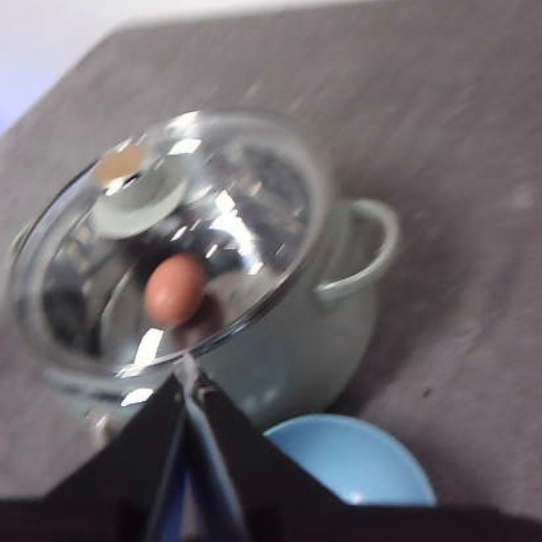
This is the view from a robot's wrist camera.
Treated as a south-up map, would the brown egg @ 174,286 lie to the north of the lid @ 224,190?
(A) no
(B) yes
B
If paint floods the photo upward from the bottom, does the brown egg @ 174,286 stay clear of it longer than the lid @ 224,190?
(A) no
(B) yes
A
